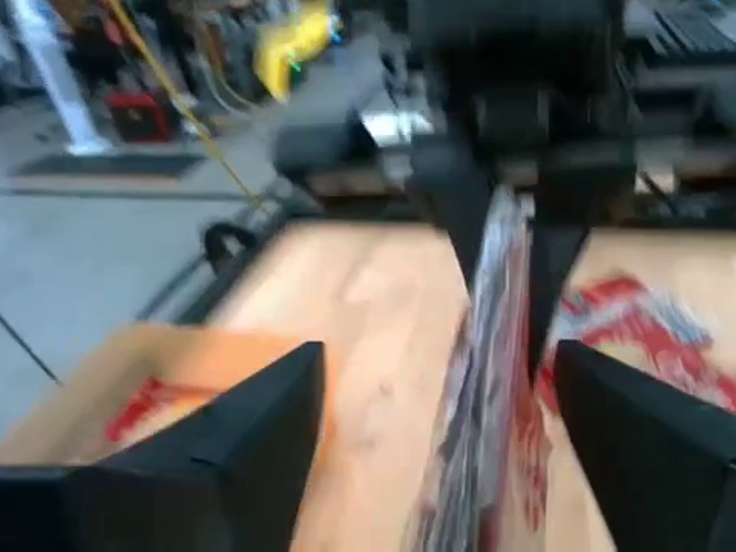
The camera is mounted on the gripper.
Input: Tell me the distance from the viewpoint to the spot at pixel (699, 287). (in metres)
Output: The depth is 0.43 metres.
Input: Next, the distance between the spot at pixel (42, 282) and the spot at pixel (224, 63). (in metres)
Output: Around 2.69 metres.
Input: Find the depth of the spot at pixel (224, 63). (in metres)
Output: 4.34 metres, roughly.
